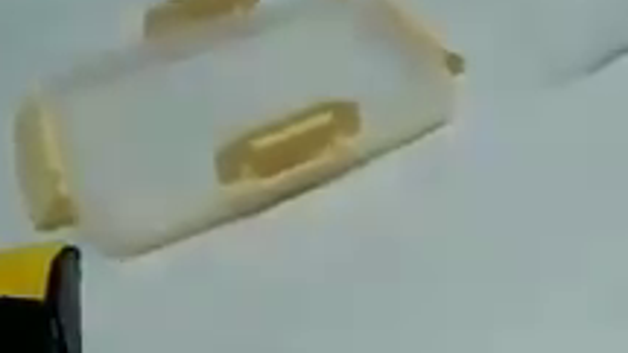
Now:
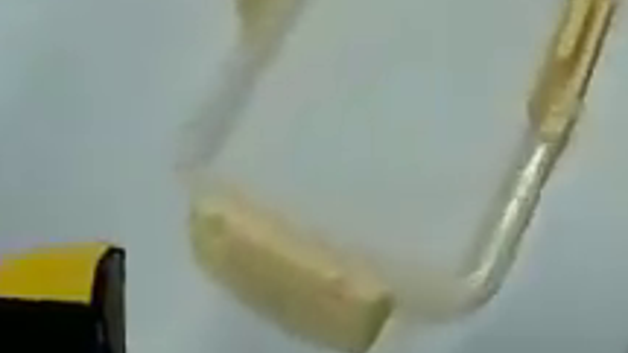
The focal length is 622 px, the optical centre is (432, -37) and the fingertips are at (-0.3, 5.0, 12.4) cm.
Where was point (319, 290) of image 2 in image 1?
[50, 179]
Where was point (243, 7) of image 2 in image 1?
[148, 23]
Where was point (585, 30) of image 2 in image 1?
[295, 147]
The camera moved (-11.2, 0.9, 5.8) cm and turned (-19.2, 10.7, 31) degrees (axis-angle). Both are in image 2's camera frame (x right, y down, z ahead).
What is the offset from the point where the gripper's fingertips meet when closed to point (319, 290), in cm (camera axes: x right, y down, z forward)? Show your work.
Same point in image 1: (50, 179)
Lens distortion: too large to triangulate
Depth by eye ~ 15.3 cm
Right of the camera ~ -3.1 cm
Down from the camera ~ 9.1 cm
Offset = (right, down, depth) - fingertips = (-3.1, 9.1, 15.3) - (-0.3, 5.0, 12.4) = (-2.8, 4.1, 2.9) cm
Between the fingers? no
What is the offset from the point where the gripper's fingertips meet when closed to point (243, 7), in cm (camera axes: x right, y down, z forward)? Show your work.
Same point in image 1: (148, 23)
Lens distortion: too large to triangulate
Depth by eye ~ 18.8 cm
Right of the camera ~ -5.9 cm
Down from the camera ~ 1.4 cm
Offset = (right, down, depth) - fingertips = (-5.9, 1.4, 18.8) - (-0.3, 5.0, 12.4) = (-5.6, -3.6, 6.4) cm
Between the fingers? no
